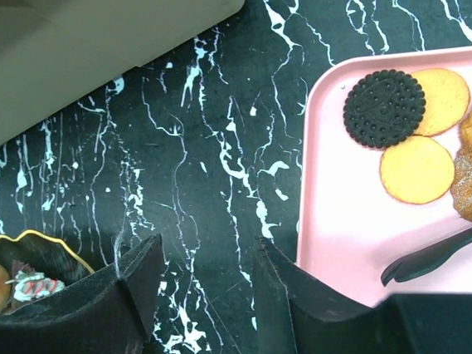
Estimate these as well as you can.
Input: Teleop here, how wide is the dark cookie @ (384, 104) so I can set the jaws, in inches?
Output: 1.9 in
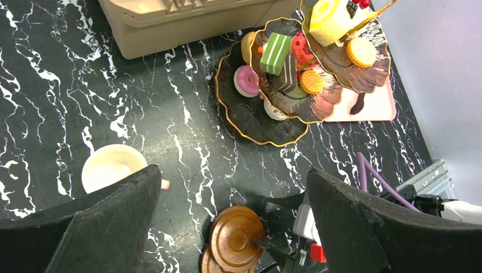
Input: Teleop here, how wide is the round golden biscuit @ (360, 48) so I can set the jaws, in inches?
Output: 1.9 in
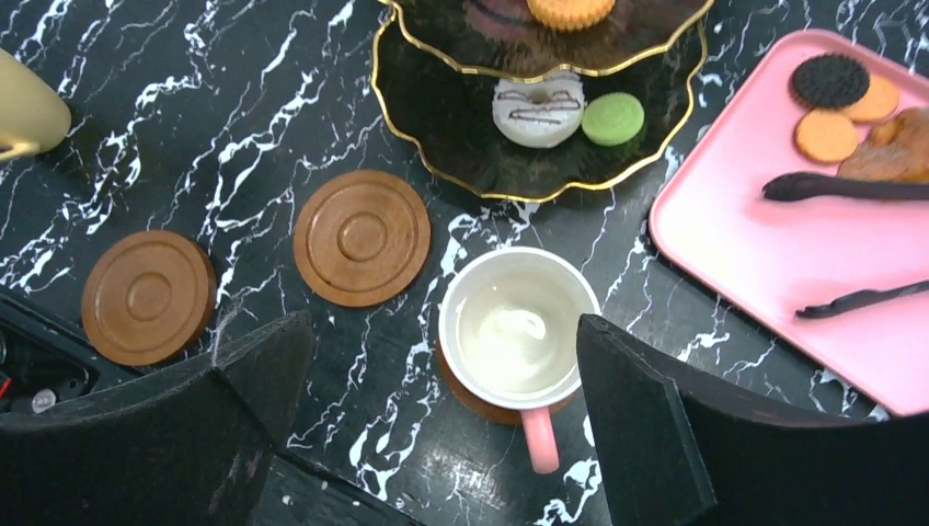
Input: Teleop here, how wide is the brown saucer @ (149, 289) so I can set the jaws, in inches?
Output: 4.4 in
